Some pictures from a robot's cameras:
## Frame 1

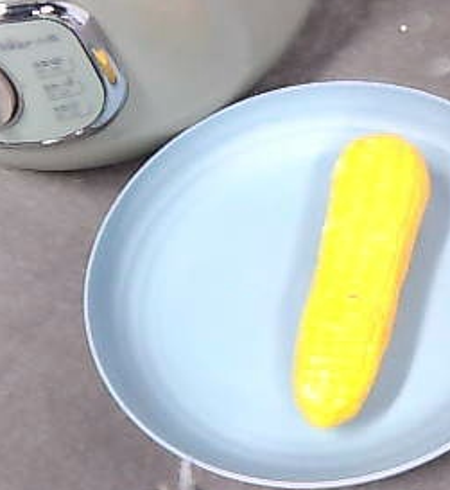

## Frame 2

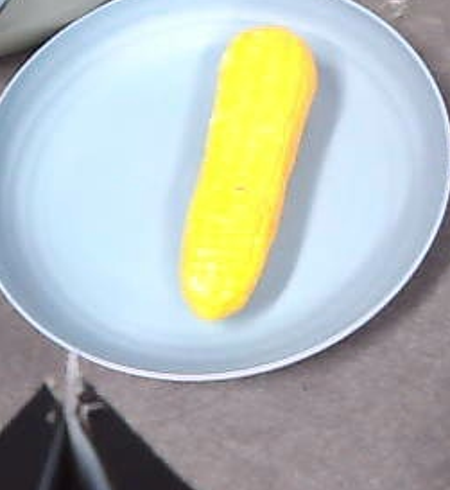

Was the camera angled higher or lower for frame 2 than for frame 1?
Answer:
lower
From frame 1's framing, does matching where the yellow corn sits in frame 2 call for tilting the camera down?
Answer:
yes
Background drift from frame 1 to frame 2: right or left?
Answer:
left
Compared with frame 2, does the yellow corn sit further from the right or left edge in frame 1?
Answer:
left
